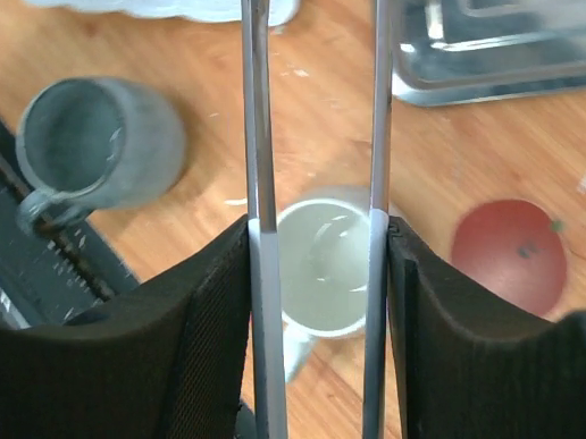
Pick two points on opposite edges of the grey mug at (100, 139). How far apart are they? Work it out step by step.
True size ≈ 8.8 cm
Opposite edges: (100, 77), (102, 208)
Size in pixels = sqrt((102 - 100)^2 + (208 - 77)^2) = 131 px
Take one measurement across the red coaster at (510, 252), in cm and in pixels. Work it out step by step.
True size ≈ 8.0 cm
Opposite edges: (463, 216), (566, 281)
Size in pixels = sqrt((566 - 463)^2 + (281 - 216)^2) = 122 px
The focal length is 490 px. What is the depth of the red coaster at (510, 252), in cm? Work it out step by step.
Distance = focal length * true size / size in pixels = 490 * 8.0 / 122 = 32.1 cm
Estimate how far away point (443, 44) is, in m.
0.357
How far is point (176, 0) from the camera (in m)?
0.389
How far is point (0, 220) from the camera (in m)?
0.424
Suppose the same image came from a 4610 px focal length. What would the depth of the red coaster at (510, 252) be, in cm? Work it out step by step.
Distance = focal length * true size / size in pixels = 4610 * 8.0 / 122 = 302.3 cm
